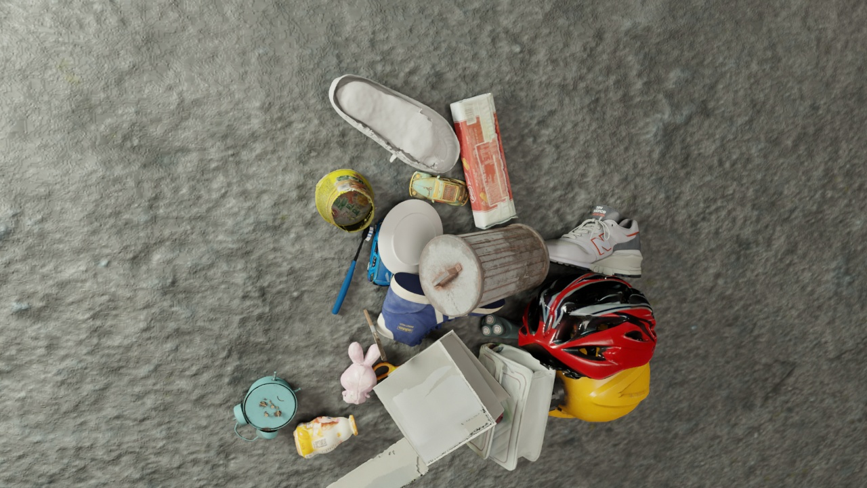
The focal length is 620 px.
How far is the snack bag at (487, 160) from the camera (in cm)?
107.5
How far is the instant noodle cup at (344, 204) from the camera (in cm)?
100.1
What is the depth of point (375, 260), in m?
1.048
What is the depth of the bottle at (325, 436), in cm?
110.4
